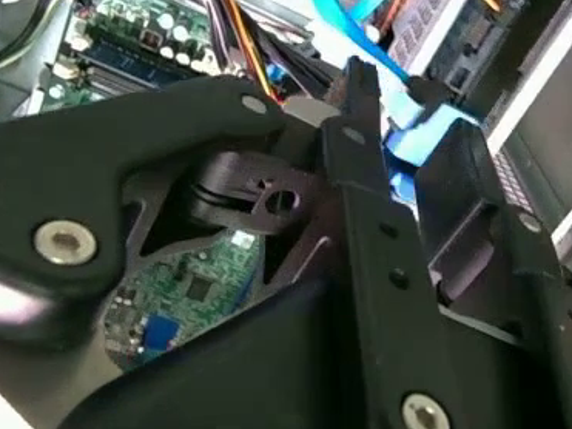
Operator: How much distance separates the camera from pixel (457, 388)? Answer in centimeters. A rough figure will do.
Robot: 7cm
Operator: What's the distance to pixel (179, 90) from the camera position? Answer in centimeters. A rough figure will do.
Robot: 11cm
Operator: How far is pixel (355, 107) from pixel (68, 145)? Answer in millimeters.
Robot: 64mm
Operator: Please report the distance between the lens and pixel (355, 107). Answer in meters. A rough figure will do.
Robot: 0.13m
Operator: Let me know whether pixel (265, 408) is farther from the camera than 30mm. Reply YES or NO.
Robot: YES
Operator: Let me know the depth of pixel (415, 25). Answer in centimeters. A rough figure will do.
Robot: 23cm
